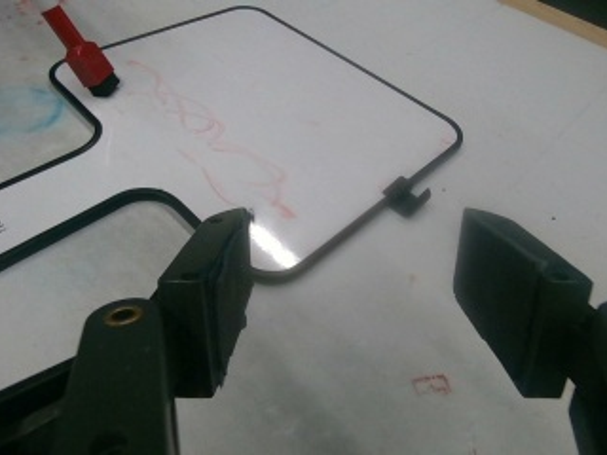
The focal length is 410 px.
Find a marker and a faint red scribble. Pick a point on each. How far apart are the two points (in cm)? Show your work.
Marker: at (90, 63), depth: about 21.9 cm
Faint red scribble: at (226, 156), depth: about 21.1 cm
Gap in the image plane: about 9.1 cm
Depth gap = 21.9 - 21.1 = 0.8 cm
Distance = sqrt(gap in the image plane^2 + depth gap^2) = sqrt(9.1^2 + 0.8^2) = 9.1 cm
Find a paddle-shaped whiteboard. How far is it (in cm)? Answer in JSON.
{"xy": [245, 120], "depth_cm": 23.0}
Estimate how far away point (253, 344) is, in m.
0.154
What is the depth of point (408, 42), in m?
0.315
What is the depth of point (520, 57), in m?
0.320
